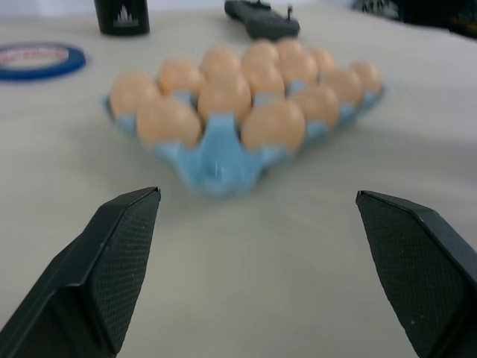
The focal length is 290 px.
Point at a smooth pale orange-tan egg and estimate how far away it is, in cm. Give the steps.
Pixel: (277, 123)
Opposite edges: (242, 124), (305, 127)
Apparent size = sqrt((305 - 242)**2 + (127 - 124)**2) = 63 px
True size ~ 4.3 cm
Distance from the camera = focal length * true size / apparent size = 290 * 4.3 / 63 = 19.8 cm
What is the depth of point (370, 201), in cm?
9.5
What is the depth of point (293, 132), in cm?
19.5
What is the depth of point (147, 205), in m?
0.089
